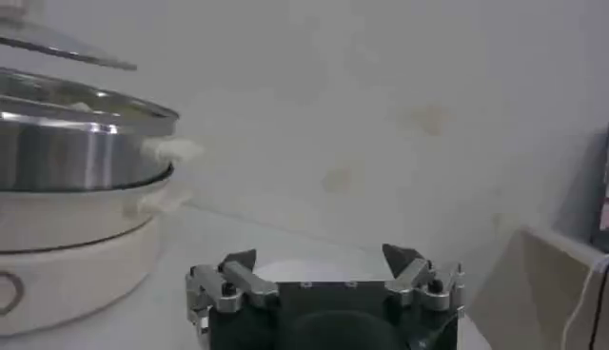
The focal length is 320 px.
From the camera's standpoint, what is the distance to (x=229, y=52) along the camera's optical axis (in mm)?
614

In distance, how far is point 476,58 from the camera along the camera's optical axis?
1.966ft

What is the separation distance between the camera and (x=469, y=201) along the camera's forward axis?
661mm

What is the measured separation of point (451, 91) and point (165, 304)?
0.605 metres

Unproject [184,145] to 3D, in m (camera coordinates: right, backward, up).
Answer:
(-0.142, -0.358, 0.040)

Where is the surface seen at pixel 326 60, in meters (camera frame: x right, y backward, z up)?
(0.036, -0.608, 0.233)

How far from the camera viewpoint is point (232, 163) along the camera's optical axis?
2.157 ft

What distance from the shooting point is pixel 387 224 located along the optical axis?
0.677m

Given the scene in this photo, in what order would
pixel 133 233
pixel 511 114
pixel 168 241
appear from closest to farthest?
pixel 133 233 < pixel 168 241 < pixel 511 114

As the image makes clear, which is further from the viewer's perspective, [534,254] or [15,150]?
[534,254]

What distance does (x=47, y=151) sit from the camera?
0.255 metres

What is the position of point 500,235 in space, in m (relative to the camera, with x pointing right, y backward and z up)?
(0.417, -0.677, -0.117)

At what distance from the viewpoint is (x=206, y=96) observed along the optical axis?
63.7 centimetres

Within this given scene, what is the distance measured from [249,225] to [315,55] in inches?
14.49

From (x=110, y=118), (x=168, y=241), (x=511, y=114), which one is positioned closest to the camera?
(x=110, y=118)

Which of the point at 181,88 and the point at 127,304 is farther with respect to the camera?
the point at 181,88

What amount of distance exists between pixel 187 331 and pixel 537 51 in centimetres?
74.7

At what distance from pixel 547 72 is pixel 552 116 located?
0.281 ft

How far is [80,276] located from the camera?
30.1 centimetres

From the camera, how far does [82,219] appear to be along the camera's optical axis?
0.287 m

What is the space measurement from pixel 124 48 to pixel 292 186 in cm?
44.4

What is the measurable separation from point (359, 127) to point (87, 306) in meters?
0.512

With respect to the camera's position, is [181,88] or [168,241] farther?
[181,88]
